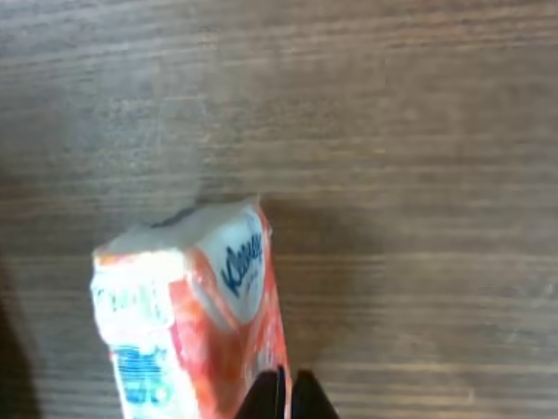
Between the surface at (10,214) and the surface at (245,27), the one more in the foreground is the surface at (245,27).
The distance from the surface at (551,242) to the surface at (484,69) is 5.0 centimeters.
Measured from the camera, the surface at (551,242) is 12.7 centimeters away.
